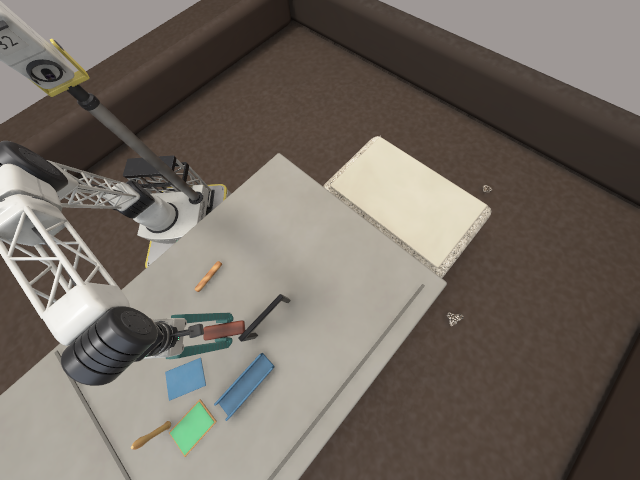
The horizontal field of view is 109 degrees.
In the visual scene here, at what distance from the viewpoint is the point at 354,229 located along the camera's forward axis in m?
1.022

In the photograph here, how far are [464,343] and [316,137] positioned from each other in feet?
6.793

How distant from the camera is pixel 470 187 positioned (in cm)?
194.4

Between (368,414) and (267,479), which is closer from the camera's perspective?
(267,479)

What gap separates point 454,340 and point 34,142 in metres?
3.552

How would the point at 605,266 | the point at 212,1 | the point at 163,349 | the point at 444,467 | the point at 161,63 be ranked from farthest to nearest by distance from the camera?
the point at 212,1 → the point at 161,63 → the point at 605,266 → the point at 444,467 → the point at 163,349

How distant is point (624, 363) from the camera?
4.713ft

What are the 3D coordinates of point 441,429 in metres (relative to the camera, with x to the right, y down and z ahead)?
(0.744, 1.161, 1.412)

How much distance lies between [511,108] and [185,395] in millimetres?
2834

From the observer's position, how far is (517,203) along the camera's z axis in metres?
1.873

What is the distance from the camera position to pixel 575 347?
1516 mm

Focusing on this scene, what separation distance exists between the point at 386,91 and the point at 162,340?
2748mm

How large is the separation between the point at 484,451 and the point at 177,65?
150.56 inches

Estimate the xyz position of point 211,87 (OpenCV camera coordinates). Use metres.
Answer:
(-1.187, -1.668, 2.520)

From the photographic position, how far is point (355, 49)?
247.6cm

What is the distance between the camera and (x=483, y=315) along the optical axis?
5.284ft

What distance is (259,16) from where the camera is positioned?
8.053 feet

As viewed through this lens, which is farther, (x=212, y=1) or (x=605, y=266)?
(x=212, y=1)

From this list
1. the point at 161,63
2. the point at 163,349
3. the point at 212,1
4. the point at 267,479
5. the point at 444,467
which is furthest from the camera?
the point at 212,1

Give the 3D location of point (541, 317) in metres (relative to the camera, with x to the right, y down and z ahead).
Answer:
(1.525, 0.534, 1.586)

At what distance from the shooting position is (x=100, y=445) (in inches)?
31.77

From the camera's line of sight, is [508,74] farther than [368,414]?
Yes

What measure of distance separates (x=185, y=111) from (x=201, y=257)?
2192 millimetres
